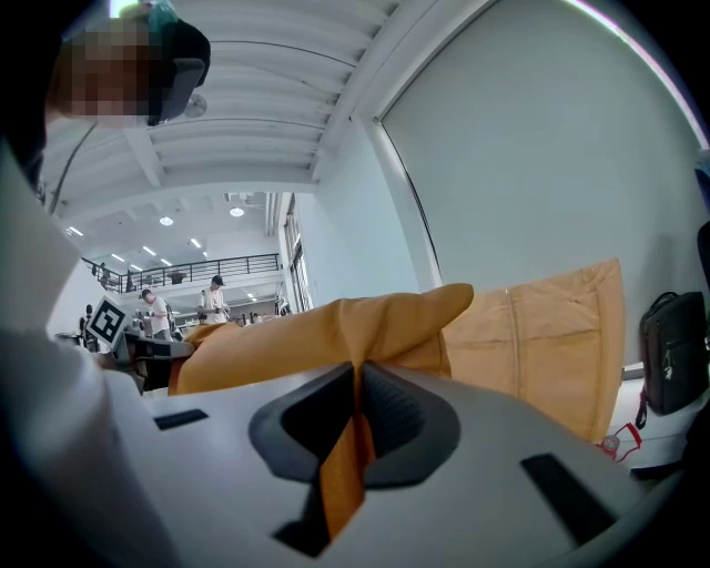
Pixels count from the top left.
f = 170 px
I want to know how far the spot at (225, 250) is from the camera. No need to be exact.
The camera is separated from the spot at (225, 250) by 201 in.
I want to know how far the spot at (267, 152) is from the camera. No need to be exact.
The camera is separated from the spot at (267, 152) by 61 in.
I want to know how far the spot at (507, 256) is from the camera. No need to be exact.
The camera is separated from the spot at (507, 256) by 25 in.
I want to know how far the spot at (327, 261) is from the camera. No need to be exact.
The camera is separated from the spot at (327, 261) by 80 in.
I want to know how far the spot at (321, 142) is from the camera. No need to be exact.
The camera is separated from the spot at (321, 142) by 61 in.
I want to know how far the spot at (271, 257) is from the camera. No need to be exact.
The camera is separated from the spot at (271, 257) by 233 in.
